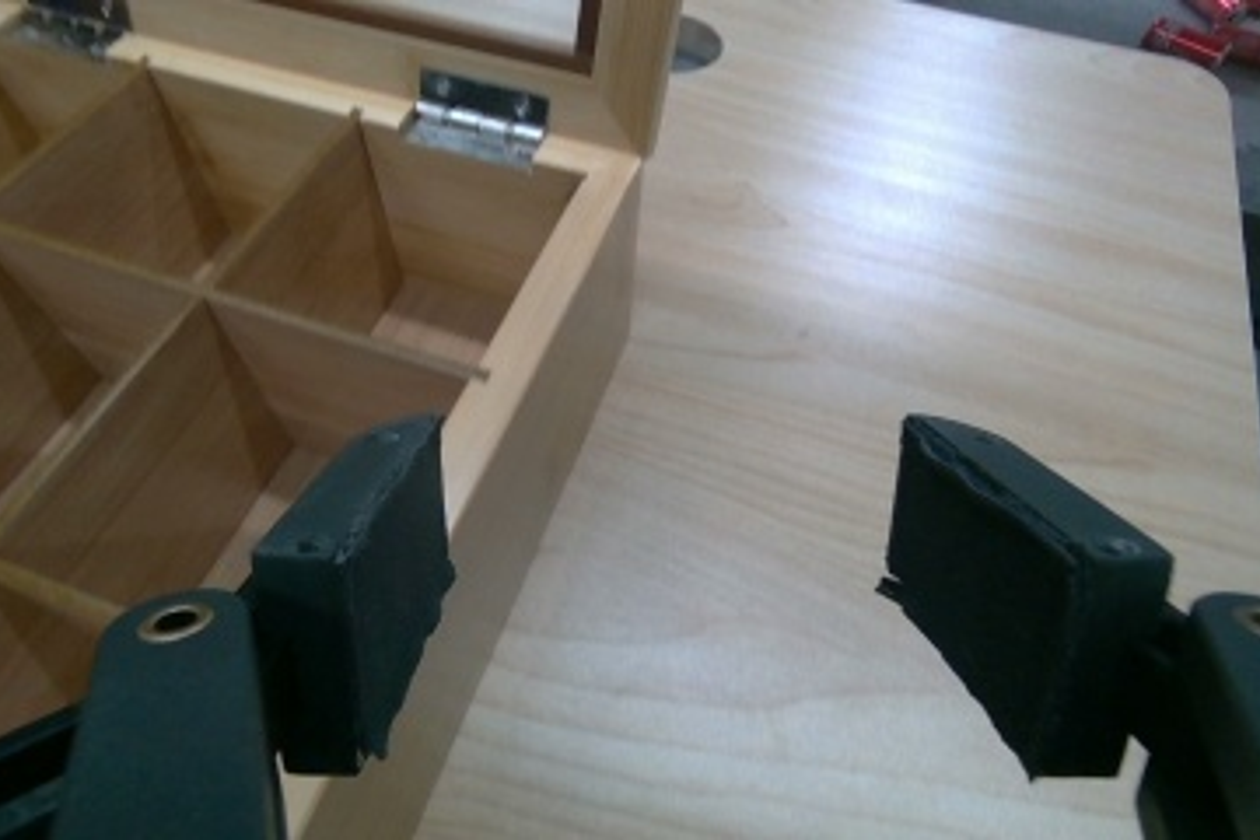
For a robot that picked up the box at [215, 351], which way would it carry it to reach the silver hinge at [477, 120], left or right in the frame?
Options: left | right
right
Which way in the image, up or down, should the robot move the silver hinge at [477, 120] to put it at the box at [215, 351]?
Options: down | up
down
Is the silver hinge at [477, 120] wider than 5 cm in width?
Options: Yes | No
No
